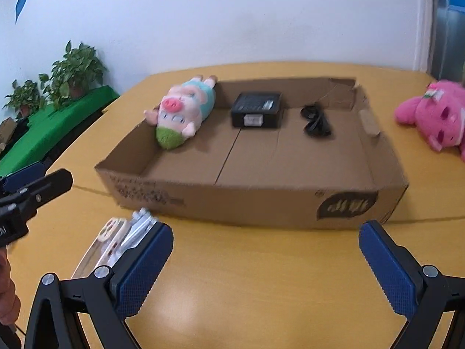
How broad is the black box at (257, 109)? 107 mm
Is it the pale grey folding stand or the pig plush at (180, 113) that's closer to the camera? The pale grey folding stand
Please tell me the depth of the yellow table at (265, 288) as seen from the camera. 230 mm
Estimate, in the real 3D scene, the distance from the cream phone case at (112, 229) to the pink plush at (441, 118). 610 mm
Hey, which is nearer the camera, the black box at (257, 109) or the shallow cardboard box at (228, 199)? The shallow cardboard box
